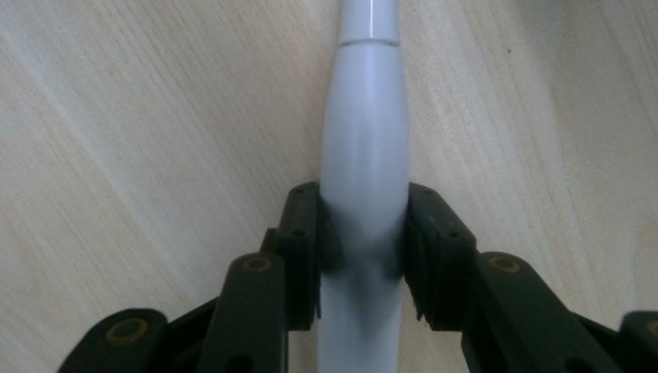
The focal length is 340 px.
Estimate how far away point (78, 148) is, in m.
0.108
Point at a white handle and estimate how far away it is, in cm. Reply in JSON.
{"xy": [365, 156], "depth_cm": 7.7}
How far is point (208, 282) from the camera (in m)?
0.119
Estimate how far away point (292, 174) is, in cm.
10.9
